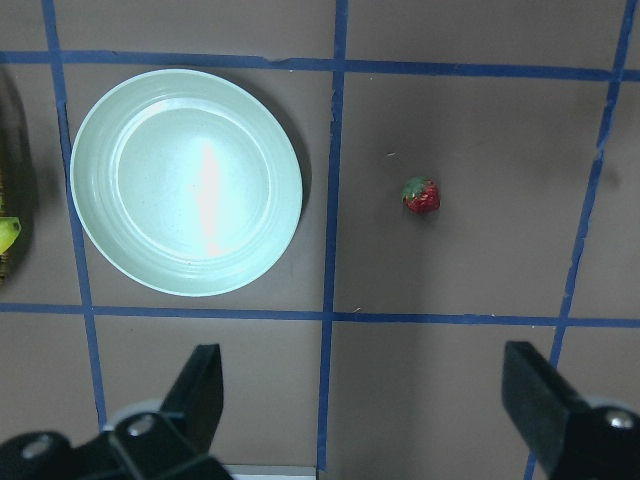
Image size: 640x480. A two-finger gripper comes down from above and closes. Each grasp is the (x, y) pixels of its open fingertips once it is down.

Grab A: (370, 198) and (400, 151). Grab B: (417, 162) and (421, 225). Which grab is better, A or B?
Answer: B

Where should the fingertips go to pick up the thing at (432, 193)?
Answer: [[398, 212], [441, 175]]

